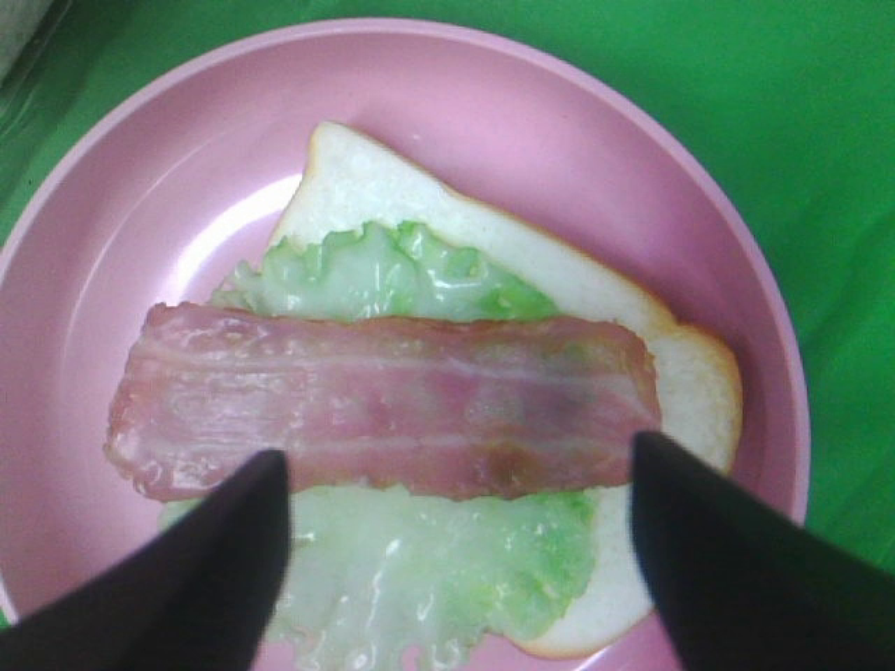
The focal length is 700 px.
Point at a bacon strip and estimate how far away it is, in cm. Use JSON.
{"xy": [445, 408], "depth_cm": 15.4}
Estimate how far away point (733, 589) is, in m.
0.080
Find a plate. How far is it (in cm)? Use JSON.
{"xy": [172, 192], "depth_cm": 19.2}
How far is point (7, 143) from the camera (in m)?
0.203
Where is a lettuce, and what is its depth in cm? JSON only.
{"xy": [396, 572], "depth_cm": 17.9}
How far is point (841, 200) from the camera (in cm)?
20.3
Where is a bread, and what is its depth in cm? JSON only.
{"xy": [355, 182], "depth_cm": 17.7}
